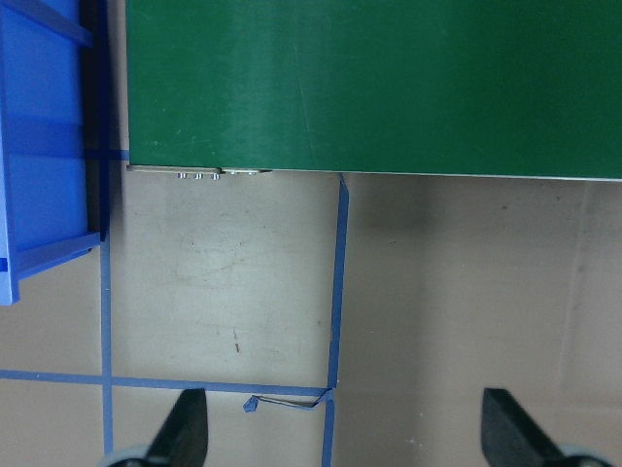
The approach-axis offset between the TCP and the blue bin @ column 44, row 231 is 22 centimetres.
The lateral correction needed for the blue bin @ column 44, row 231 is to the left.
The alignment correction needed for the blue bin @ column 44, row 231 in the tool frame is 24 centimetres left and 4 centimetres up.
